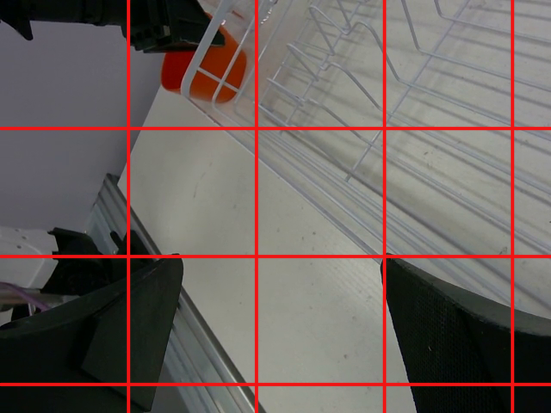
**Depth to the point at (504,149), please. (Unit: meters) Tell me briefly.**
It's 0.256 m away.

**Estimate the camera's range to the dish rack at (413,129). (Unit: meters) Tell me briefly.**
Roughly 0.306 m.

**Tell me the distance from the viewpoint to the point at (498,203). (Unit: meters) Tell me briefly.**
Close to 0.253 m.

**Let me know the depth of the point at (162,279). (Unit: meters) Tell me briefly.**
It's 0.125 m away.

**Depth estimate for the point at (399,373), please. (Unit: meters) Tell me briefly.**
The camera is 0.278 m from the point at (399,373).

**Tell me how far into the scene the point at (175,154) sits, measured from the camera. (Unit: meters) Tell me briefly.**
It's about 0.573 m away.

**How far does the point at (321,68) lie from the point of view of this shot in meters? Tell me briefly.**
It's 0.384 m away.

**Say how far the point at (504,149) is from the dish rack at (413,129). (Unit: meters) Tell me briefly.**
About 0.077 m.

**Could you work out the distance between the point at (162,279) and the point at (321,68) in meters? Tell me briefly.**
0.332 m

